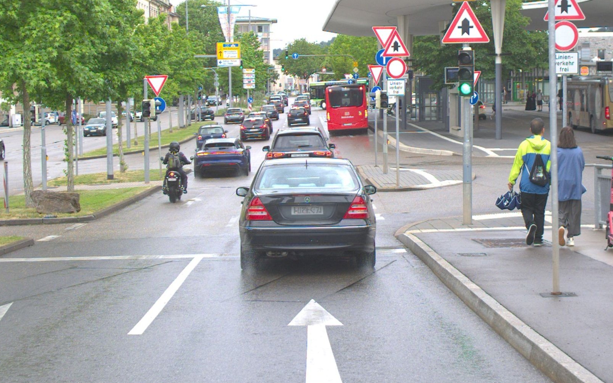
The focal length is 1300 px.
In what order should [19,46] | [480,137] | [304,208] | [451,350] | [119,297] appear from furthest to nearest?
[480,137]
[19,46]
[304,208]
[119,297]
[451,350]

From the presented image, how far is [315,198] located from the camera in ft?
49.6

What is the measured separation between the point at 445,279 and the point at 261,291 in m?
2.28

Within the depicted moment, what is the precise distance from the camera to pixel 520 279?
1358cm

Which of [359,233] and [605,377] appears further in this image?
[359,233]

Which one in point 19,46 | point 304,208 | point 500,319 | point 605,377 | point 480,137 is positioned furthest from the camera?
point 480,137

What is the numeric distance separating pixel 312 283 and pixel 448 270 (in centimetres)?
166

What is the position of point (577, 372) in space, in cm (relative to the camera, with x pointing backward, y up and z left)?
(-824, -113, -170)

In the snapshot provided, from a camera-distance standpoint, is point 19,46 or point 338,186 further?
point 19,46

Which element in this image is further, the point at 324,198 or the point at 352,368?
the point at 324,198

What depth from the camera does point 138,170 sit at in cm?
4986

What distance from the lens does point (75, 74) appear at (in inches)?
1233

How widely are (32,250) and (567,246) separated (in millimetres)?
8287

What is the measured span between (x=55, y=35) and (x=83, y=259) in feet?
37.5

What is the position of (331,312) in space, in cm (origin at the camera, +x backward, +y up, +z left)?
(-1232, -113, -23)

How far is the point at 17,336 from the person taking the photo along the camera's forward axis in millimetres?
10956

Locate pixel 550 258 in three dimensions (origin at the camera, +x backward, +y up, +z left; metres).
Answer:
(-15.79, -0.81, -2.95)

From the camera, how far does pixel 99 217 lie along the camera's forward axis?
27.6 meters

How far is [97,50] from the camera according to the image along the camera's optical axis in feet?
118

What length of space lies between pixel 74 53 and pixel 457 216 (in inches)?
409

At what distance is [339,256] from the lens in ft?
50.1

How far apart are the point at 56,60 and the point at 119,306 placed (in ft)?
54.4

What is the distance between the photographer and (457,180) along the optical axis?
39.0m
